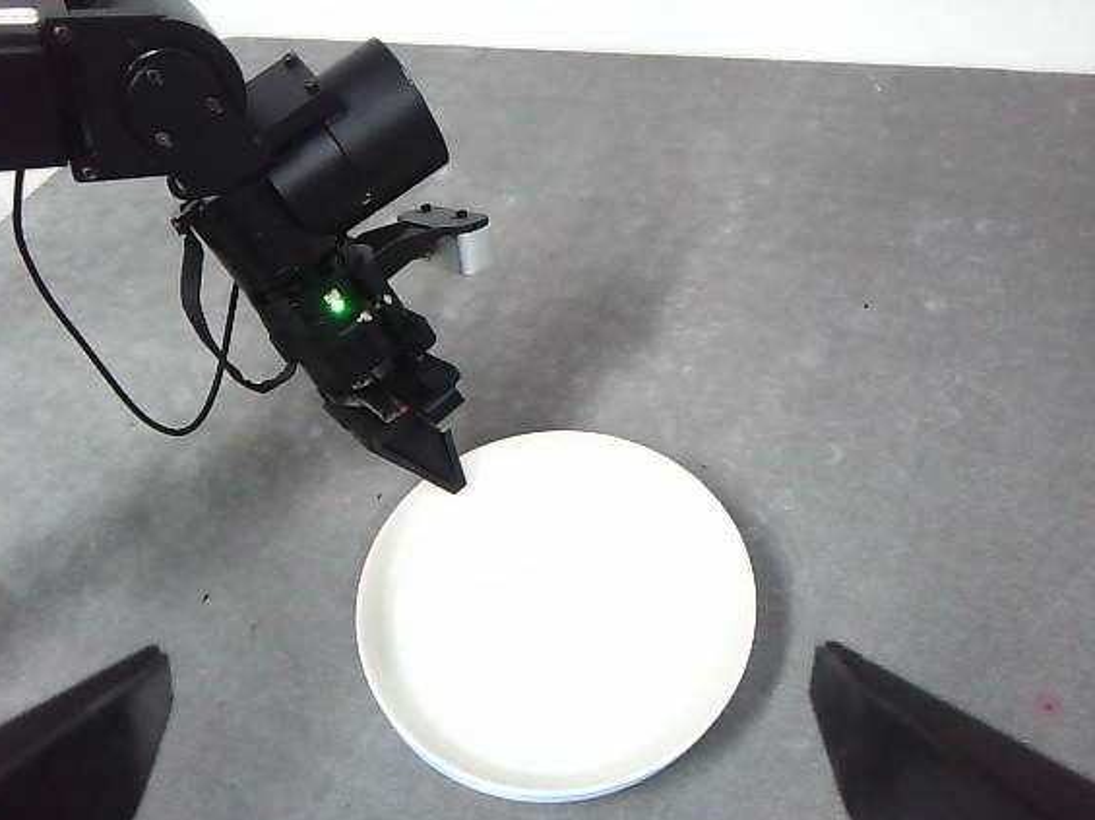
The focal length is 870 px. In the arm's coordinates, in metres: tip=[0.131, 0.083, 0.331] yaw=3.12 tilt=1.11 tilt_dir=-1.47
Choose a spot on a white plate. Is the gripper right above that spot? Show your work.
White plate: pixel (563, 611)
Going straight down, the gripper lands: below the image
Gap right in the image ≈ -0.033 m
Gap up in the image ≈ 0.197 m
Image right, in the arm's axes = (cos(yaw), sin(yaw)) = (cos(3.12), sin(3.12)) = (-1.000, 0.022)
Image up, in the arm's axes = (-sin(yaw), cos(yaw)) = (-0.022, -1.000)
Move = gap right · image right + gap up · image up = -0.033 · (-1.000, 0.022) + 0.197 · (-0.022, -1.000) = (0.029, -0.198) m
Target = tip + move = (0.131, 0.083) + (0.029, -0.198) = (0.160, -0.115) m
Length of the move = √(0.029² + (-0.198)²) = 0.200 m
Lined up (within 0.02 m)? 0.200 ≥ 0.02, so no
